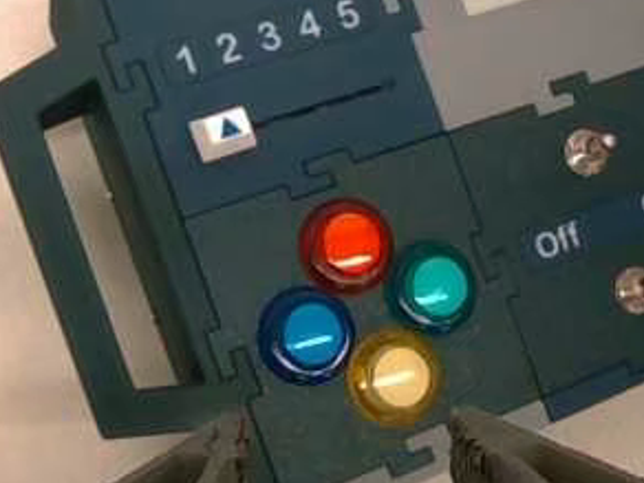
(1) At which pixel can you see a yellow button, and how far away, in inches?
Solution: column 391, row 380, 12.5 inches
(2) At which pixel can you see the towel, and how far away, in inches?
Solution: not in view
